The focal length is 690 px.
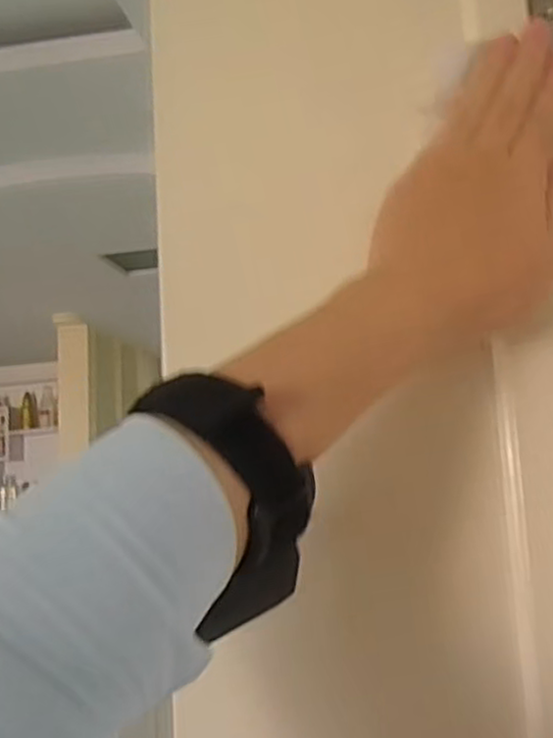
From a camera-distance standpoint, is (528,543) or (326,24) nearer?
(528,543)

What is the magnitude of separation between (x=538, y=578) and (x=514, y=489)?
42 millimetres

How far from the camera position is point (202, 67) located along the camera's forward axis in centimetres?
39.1

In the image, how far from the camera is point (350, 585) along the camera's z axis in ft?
1.11

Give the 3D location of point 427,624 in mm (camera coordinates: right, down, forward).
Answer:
(74, 127, 331)

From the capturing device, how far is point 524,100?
32.7cm

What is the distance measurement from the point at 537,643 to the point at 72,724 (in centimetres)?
21.2

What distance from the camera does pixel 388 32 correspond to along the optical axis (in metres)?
0.38

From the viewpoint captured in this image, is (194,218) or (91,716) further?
(194,218)

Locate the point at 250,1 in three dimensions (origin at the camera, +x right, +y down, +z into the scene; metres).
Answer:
(-0.013, -0.201, 0.397)

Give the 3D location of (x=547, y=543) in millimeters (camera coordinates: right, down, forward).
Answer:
(127, 82, 308)

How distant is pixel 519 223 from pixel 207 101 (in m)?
0.19

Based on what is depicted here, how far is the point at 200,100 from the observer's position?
387mm

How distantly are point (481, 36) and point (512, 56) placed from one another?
28mm

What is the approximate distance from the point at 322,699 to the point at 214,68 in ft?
1.10

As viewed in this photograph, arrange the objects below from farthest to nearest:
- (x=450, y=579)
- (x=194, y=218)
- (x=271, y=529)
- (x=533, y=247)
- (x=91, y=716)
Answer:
1. (x=194, y=218)
2. (x=450, y=579)
3. (x=533, y=247)
4. (x=271, y=529)
5. (x=91, y=716)

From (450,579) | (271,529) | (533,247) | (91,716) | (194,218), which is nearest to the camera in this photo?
(91,716)

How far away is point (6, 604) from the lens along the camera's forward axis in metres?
0.19

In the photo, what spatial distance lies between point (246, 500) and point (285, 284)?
0.489ft

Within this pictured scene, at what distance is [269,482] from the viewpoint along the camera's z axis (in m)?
0.23

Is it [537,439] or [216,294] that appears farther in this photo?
[216,294]

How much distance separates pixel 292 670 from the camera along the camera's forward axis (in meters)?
0.34

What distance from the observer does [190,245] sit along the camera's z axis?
1.198 feet
